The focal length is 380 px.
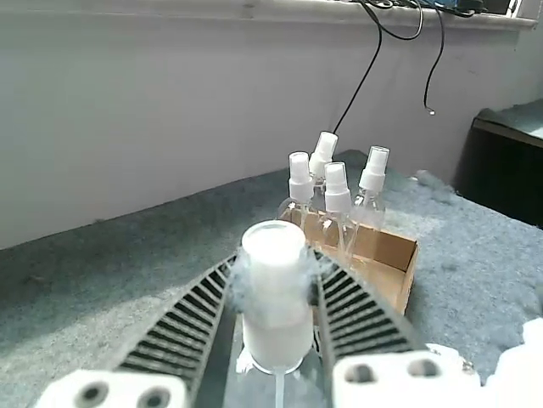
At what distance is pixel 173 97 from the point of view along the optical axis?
1.589ft

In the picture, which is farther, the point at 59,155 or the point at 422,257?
the point at 422,257

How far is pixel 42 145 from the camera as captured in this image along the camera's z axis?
1.341 ft

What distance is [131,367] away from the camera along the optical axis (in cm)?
8.1

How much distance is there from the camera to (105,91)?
0.43 meters

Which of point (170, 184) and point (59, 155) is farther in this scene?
point (170, 184)

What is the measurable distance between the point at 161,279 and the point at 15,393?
0.15 m

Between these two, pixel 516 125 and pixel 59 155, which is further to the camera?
pixel 516 125

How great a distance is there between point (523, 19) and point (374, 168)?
981mm

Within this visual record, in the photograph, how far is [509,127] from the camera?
43.12 inches

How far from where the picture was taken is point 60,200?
0.44 metres

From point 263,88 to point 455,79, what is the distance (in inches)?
24.34

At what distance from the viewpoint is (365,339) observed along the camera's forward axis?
90 millimetres

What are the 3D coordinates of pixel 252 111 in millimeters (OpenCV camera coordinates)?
(-28, -138, 576)

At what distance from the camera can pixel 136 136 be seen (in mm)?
473

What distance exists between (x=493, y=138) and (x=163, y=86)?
113.0 cm

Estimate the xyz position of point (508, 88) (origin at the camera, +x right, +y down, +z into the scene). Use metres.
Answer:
(0.744, -0.358, 1.204)

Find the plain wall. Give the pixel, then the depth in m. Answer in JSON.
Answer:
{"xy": [170, 102], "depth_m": 0.484}
